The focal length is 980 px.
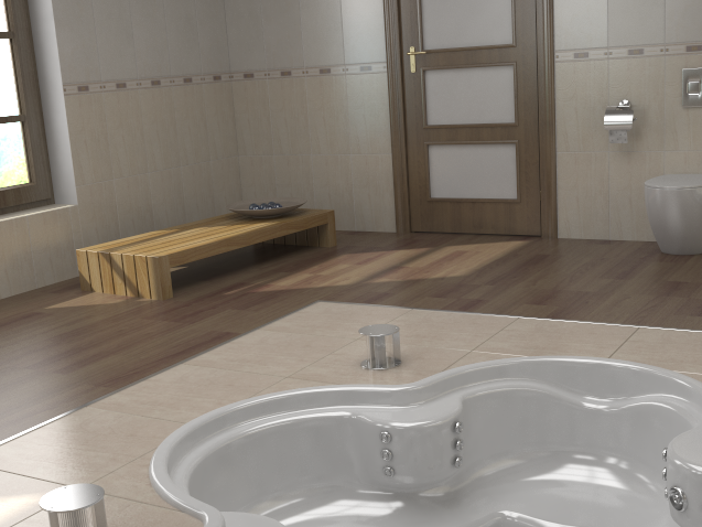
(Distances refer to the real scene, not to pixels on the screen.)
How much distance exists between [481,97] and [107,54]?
7.20ft

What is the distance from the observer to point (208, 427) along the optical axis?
3.09 meters

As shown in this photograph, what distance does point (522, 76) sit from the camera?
222 inches

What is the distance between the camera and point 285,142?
656cm

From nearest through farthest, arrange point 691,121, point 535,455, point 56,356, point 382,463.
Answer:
point 382,463, point 535,455, point 56,356, point 691,121

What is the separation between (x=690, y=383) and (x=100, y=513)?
187cm

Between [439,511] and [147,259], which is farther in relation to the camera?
[147,259]

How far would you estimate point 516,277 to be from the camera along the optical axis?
4.81 m

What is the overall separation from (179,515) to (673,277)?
9.66 feet

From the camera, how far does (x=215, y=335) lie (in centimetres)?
412

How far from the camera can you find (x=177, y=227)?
5.65 m

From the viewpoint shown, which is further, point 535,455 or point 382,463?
point 535,455

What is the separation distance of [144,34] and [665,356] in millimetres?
3836

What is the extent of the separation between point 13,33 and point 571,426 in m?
3.69

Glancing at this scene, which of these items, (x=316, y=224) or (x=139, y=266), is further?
(x=316, y=224)

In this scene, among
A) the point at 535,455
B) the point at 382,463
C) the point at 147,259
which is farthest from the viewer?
the point at 147,259

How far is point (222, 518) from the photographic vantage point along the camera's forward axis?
2.39m

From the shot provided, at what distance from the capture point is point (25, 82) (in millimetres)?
5389

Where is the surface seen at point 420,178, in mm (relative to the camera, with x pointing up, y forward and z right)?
(533, 6114, 434)

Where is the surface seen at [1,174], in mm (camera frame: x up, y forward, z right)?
(479, 5309, -1890)

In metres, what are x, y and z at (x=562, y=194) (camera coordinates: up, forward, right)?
(0.40, 5.65, 1.22)

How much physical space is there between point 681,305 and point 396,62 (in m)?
2.63

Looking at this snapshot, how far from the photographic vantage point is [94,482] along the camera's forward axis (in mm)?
2705
